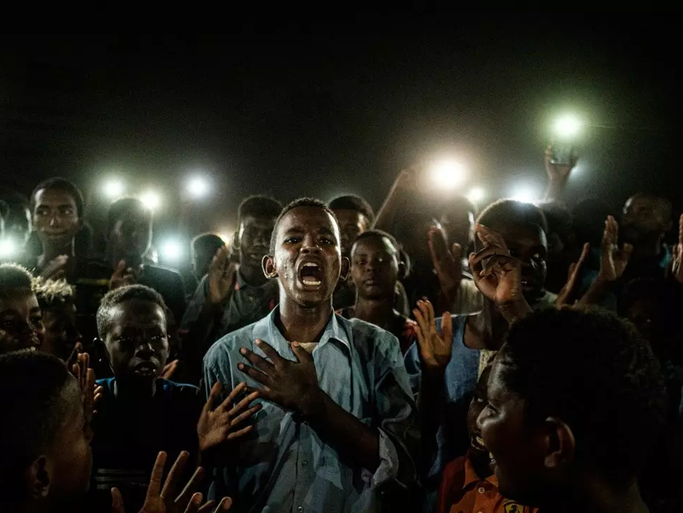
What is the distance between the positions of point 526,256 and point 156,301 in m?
2.25

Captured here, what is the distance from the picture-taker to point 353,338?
10.3 ft

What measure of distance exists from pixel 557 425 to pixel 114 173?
24396 millimetres

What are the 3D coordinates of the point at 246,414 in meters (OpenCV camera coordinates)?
(-0.40, 0.67, 2.63)

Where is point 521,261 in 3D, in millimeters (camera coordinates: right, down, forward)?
(1097, 28, 3903)

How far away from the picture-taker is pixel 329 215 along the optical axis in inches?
135

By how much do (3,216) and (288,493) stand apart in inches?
163

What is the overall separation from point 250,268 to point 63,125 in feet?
62.4

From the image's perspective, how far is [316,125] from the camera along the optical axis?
80.8 feet

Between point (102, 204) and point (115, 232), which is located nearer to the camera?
point (115, 232)

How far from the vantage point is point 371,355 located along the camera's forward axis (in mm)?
3064

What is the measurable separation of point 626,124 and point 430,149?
30.8 feet

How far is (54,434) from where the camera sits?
197cm

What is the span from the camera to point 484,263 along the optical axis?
3534 millimetres

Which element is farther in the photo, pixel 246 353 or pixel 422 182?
pixel 422 182

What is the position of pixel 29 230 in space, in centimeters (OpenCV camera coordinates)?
(-314, -26, 611)

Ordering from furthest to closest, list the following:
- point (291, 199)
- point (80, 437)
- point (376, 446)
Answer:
point (291, 199) → point (376, 446) → point (80, 437)

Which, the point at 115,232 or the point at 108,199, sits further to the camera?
the point at 108,199

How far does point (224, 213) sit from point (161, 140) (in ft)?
15.2

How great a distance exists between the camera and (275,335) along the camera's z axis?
3133 mm

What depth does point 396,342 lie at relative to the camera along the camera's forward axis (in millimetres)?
3141

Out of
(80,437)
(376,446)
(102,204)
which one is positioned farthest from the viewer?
(102,204)

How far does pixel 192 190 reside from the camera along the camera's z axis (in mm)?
26119
